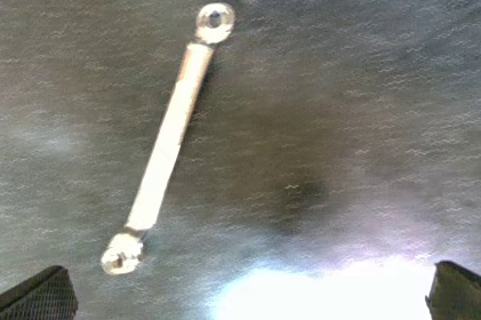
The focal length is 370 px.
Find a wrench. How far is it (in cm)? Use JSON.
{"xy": [216, 16], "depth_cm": 27.0}
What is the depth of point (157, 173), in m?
0.26
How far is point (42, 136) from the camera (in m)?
0.28
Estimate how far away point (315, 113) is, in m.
0.25
